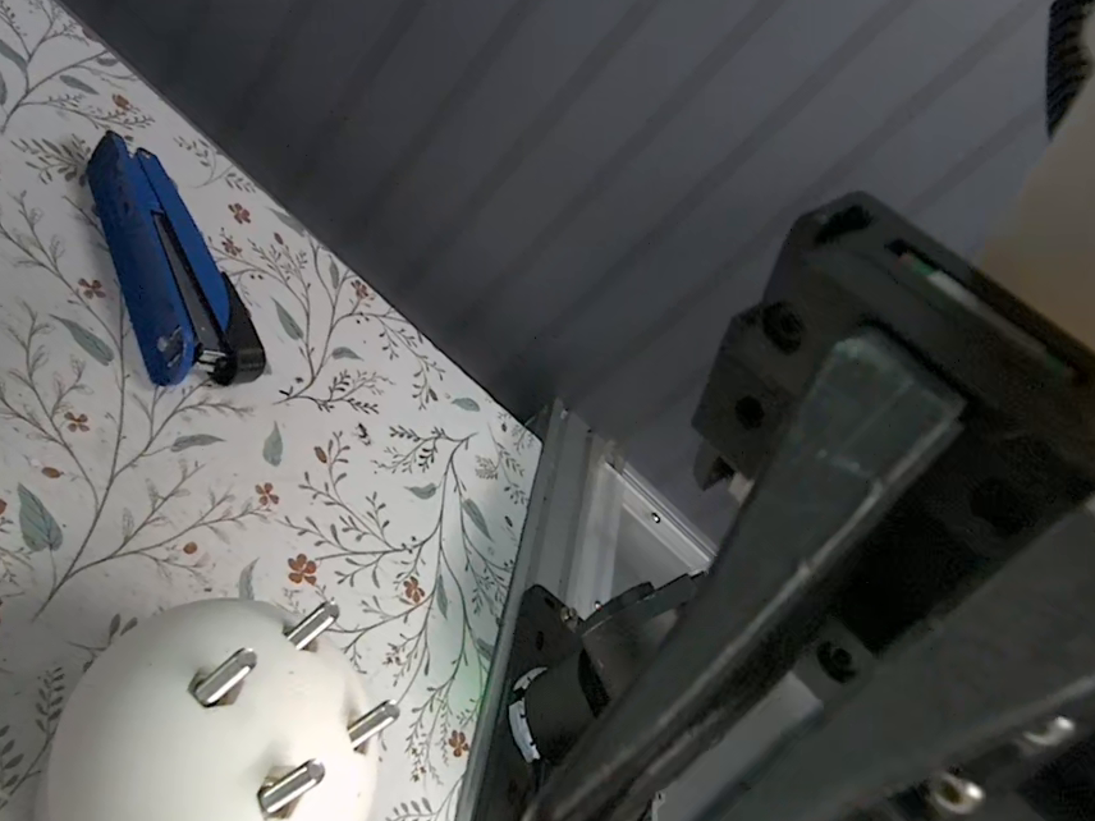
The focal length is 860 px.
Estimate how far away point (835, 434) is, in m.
0.12
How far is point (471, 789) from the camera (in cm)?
49.5
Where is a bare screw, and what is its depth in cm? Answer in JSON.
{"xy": [220, 682], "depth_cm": 28.4}
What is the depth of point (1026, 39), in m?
0.54
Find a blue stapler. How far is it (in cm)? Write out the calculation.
Pixel: (195, 325)
Endpoints: (120, 282), (205, 245)
Apparent span = √((205 − 120)² + (282 − 245)²) = 93 px
Real span ≈ 5.2 cm
Depth = focal length × real span / apparent span = 860 × 5.2 / 93 = 48.1 cm
